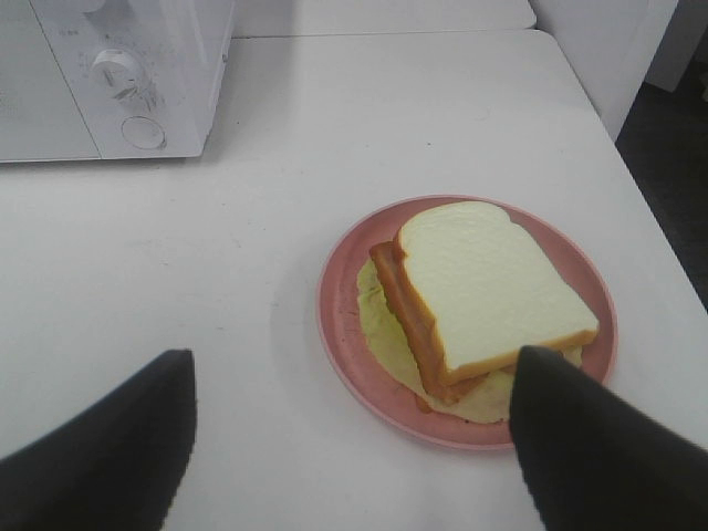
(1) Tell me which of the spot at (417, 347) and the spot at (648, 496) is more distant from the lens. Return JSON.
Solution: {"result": "spot at (417, 347)"}
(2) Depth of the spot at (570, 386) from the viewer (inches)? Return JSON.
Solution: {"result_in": 3.8}
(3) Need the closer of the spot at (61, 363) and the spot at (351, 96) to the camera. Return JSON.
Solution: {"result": "spot at (61, 363)"}
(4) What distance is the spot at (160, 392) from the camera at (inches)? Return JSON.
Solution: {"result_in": 3.9}
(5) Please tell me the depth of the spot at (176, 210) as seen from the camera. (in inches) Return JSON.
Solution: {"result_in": 19.5}
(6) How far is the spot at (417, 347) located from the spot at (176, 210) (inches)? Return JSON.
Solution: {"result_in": 10.3}
